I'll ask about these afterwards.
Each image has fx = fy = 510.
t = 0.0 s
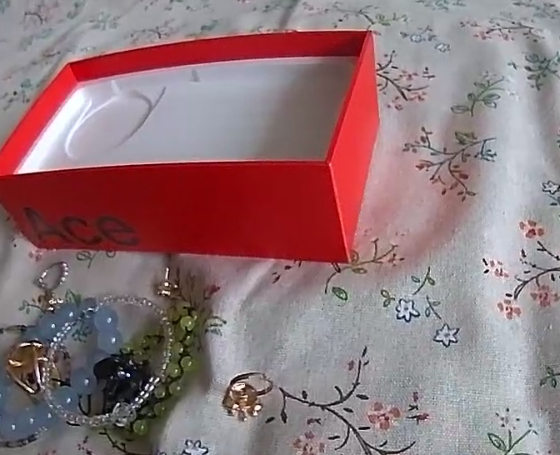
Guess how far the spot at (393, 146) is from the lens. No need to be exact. 257 millimetres.
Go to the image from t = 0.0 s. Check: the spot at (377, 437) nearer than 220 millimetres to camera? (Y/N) Y
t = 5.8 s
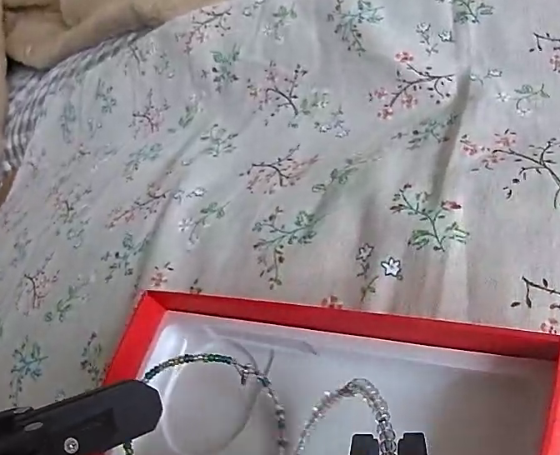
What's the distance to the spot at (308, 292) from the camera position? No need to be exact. The depth is 248 millimetres.
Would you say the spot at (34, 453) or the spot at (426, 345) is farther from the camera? The spot at (426, 345) is farther.
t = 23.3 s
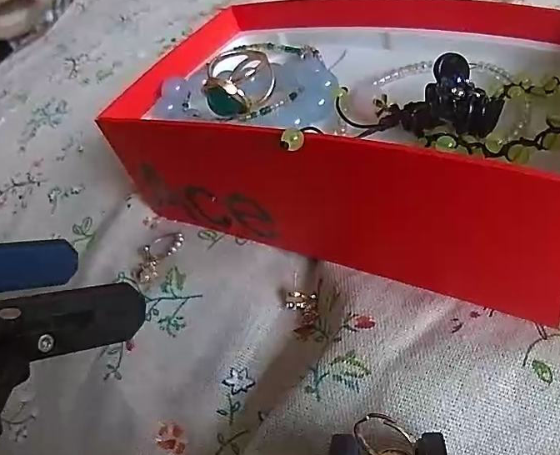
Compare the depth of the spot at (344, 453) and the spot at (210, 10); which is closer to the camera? The spot at (344, 453) is the nearer one.
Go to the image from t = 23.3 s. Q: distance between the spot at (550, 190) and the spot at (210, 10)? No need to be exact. I'd say 358 millimetres.
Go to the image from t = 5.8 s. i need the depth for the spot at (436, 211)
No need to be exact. I'd estimate 234 millimetres.
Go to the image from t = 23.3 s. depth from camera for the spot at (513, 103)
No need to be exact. It's roughly 144 millimetres from the lens.
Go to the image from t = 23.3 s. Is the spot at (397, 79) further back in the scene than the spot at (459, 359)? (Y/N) Y
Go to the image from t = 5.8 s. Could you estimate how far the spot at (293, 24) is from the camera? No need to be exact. About 405 millimetres.
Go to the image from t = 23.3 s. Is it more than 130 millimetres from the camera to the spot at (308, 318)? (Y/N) Y
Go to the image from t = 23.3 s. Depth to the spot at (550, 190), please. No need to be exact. It's roughly 99 millimetres from the lens.
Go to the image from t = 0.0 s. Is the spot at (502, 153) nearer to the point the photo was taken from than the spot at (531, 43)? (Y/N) Y
